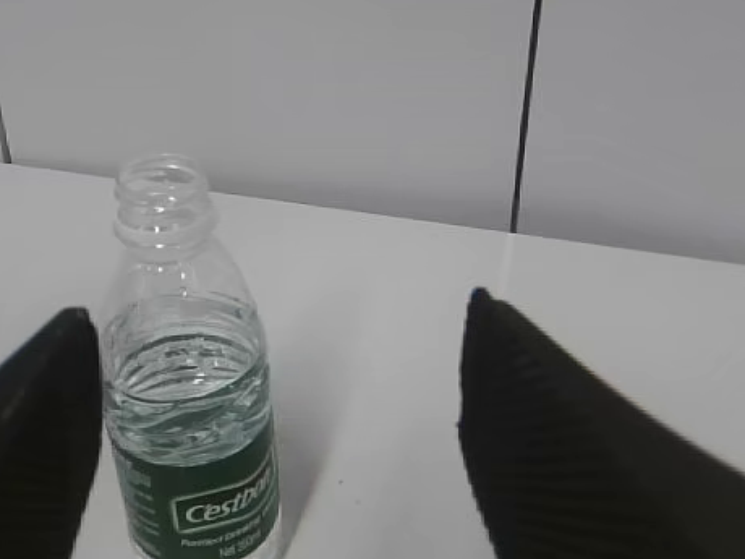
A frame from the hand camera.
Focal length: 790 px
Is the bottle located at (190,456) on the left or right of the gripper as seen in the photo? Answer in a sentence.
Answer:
Relative to the end effector, the bottle located at (190,456) falls on the left.
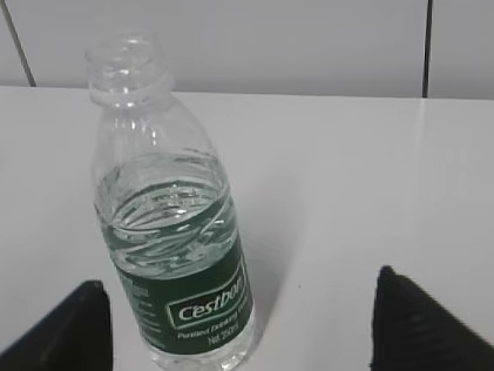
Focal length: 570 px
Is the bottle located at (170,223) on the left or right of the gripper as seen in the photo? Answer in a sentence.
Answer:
Relative to the end effector, the bottle located at (170,223) falls on the left.
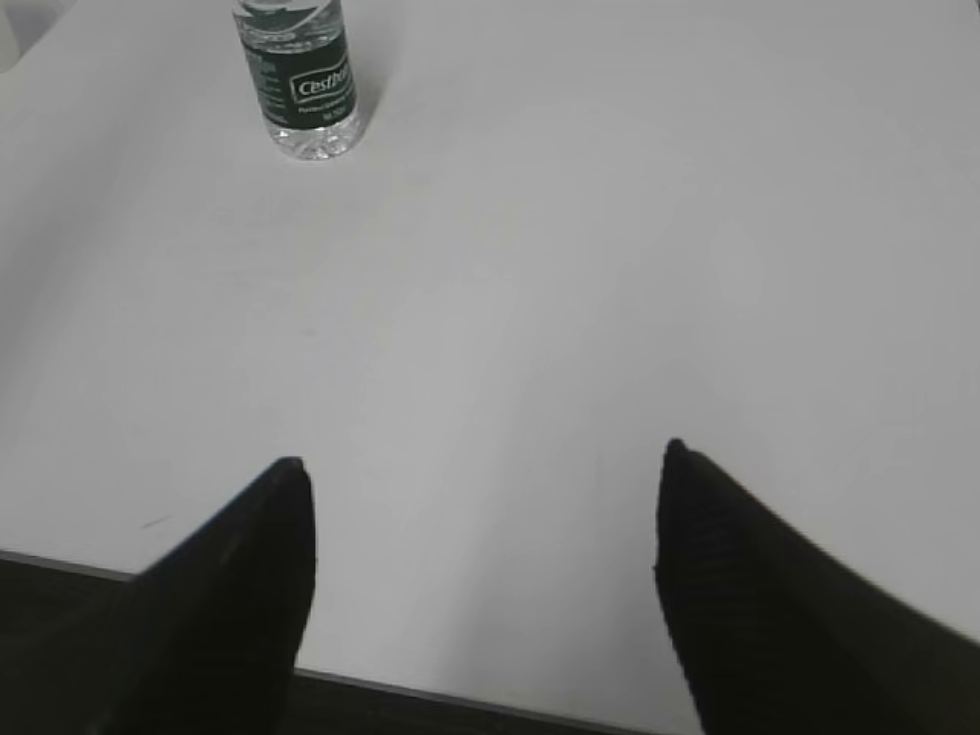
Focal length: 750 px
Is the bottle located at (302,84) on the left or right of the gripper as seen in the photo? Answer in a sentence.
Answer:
Relative to the end effector, the bottle located at (302,84) falls on the left.
